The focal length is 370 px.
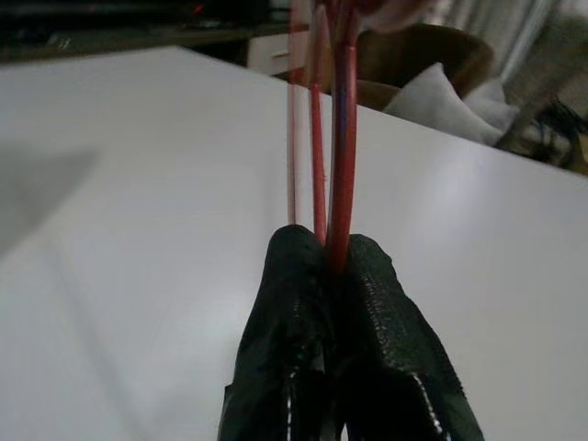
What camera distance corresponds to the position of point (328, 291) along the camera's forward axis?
0.237 feet

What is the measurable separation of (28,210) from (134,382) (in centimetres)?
18.7

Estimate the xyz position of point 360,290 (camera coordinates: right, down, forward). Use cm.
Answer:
(1.2, 1.3, 6.9)

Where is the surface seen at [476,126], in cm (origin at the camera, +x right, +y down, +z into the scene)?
(49.2, -25.5, 100.2)

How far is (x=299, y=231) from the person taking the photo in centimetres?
8.2

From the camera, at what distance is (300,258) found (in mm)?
74

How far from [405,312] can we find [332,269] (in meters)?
0.018

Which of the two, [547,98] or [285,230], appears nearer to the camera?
[285,230]

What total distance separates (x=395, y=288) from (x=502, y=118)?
3.833 ft

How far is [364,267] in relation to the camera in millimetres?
74

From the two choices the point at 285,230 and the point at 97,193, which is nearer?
the point at 285,230

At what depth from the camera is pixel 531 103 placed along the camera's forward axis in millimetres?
1032

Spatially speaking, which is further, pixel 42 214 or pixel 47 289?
pixel 42 214

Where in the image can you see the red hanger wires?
(338,138)

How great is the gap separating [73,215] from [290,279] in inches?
11.39

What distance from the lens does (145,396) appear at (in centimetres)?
18.8

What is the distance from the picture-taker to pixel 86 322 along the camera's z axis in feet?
0.715

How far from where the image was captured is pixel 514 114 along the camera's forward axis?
3.460ft
